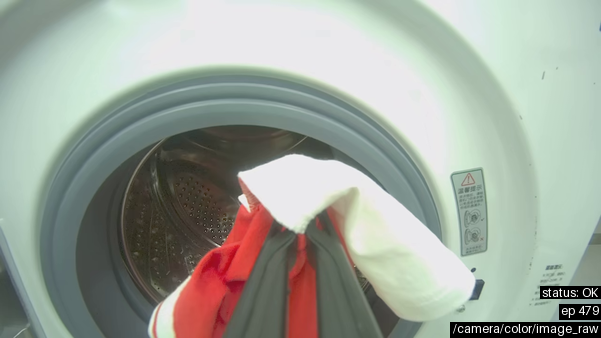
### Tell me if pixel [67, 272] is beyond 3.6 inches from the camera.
Yes.

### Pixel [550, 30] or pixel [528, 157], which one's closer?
Pixel [550, 30].

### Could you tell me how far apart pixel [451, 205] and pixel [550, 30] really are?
~5.0 inches.

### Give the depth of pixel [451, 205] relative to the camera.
~7.1 inches.

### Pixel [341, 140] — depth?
~6.0 inches.

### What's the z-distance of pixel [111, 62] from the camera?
~5.0 inches.

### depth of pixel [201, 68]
~5.2 inches.

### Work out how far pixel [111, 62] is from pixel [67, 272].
~6.5 inches.

